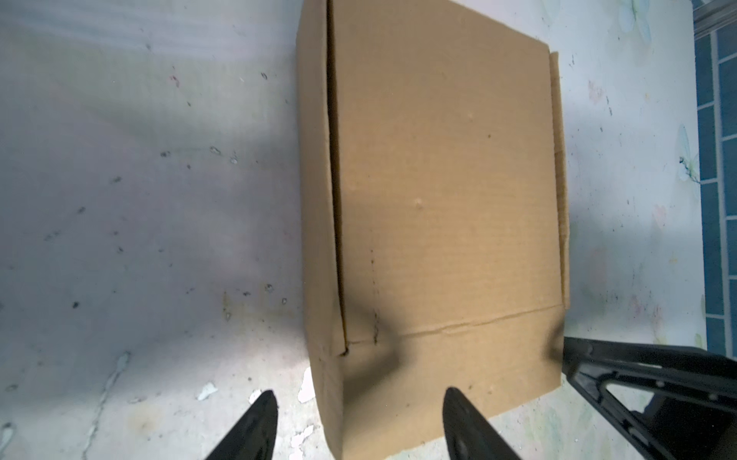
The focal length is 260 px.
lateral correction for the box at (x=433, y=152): Right
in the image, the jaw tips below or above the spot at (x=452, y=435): Above
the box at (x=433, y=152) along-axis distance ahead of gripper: 65 mm
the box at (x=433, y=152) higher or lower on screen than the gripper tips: Higher
